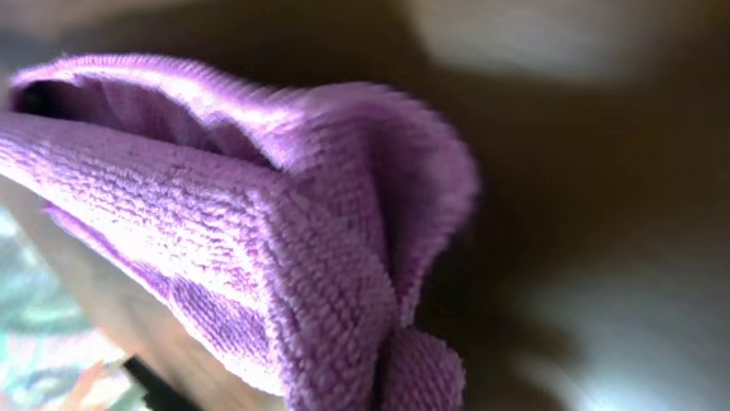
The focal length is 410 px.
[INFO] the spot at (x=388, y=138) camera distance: 2.9 inches
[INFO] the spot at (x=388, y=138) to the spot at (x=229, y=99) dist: 1.6 inches
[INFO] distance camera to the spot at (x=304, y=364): 2.7 inches
